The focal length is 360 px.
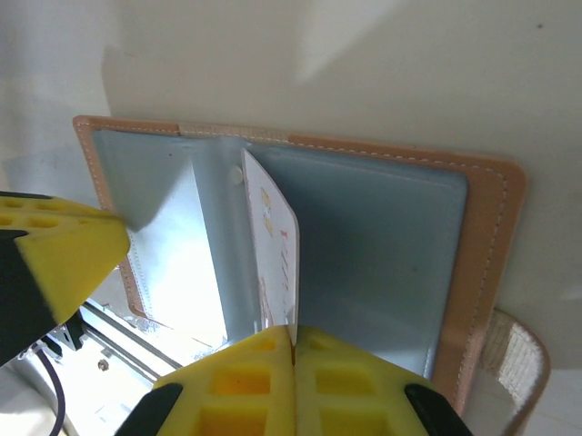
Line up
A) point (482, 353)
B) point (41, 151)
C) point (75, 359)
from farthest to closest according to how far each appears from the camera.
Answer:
point (75, 359) > point (41, 151) > point (482, 353)

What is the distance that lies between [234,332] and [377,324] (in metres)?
0.065

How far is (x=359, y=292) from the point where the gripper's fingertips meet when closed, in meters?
0.027

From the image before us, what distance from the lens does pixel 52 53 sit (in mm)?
150

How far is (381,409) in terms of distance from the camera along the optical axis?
0.057 meters

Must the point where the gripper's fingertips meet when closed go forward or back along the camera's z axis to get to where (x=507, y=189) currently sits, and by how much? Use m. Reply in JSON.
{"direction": "back", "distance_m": 0.019}

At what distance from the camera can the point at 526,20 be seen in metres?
0.064

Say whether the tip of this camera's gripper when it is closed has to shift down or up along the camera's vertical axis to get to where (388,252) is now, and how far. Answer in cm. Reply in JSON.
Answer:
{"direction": "up", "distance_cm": 2.4}

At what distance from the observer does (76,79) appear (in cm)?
14.9

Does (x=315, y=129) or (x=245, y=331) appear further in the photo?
(x=245, y=331)

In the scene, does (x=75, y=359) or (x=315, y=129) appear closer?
(x=315, y=129)

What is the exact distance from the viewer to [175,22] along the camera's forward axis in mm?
108

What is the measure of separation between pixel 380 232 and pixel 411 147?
0.024m

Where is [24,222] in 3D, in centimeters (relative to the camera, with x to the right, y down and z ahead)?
(-9.6, 0.1, 12.8)

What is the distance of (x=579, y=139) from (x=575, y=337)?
1.86 inches

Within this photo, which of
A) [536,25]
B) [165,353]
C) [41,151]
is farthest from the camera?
[165,353]

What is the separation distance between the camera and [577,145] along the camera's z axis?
6.8 cm

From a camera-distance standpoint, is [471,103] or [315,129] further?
[315,129]

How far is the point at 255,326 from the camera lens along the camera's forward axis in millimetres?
143

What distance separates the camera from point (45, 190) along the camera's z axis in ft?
0.702

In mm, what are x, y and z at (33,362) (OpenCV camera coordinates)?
(-333, 188, 460)

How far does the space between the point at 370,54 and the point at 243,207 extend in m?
0.062

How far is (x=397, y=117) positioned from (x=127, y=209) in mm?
120

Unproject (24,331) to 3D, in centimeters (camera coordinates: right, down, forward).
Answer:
(-9.1, 3.9, 12.1)

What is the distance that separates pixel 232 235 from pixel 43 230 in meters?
0.065

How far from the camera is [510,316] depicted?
0.087 meters

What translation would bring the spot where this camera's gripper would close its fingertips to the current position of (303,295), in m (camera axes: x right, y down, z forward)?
(0.003, -0.007, 0.027)
